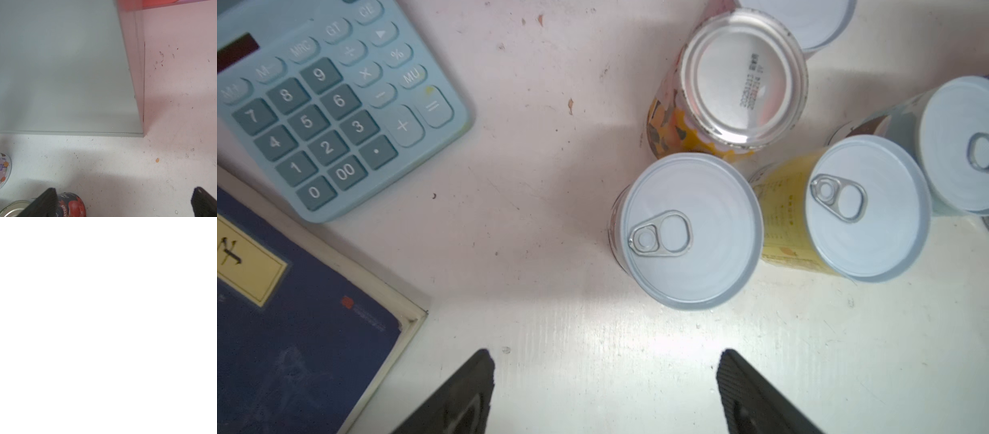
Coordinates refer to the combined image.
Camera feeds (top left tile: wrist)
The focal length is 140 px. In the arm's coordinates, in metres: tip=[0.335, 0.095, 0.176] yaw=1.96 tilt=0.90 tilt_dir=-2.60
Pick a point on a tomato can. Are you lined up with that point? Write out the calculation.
Tomato can: pixel (70, 209)
Spot straight below the gripper: (140, 186)
Error right in the image ~ -0.101 m
Error up in the image ~ -0.025 m
Image right, in the arm's axes = (cos(yaw), sin(yaw)) = (cos(1.96), sin(1.96)) = (-0.379, 0.925)
Image up, in the arm's axes = (-sin(yaw), cos(yaw)) = (-0.925, -0.379)
Move = error right * image right + error up * image up = -0.101 * (-0.379, 0.925) + (-0.025) * (-0.925, -0.379) = (0.061, -0.084) m
Goal = tip + move = (0.335, 0.095) + (0.061, -0.084) = (0.396, 0.011) m
Distance to move = sqrt(0.061**2 + (-0.084)**2) = 0.104 m
Lined up (within 0.02 m)? 0.104 >= 0.02, so no
